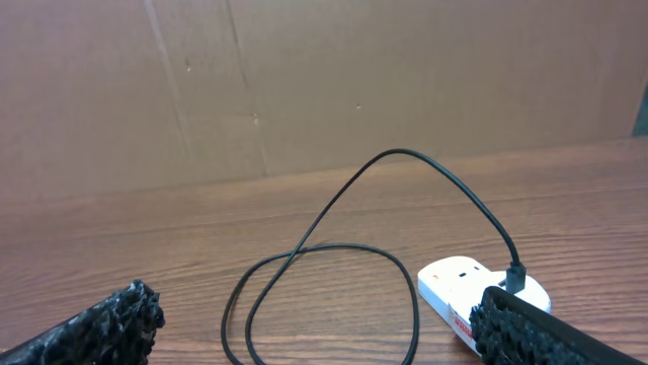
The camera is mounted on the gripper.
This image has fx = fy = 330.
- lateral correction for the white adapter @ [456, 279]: right
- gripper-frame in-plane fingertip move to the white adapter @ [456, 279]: right 12.3 centimeters / down 13.5 centimeters
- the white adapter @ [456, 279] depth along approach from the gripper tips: 16.5 centimeters
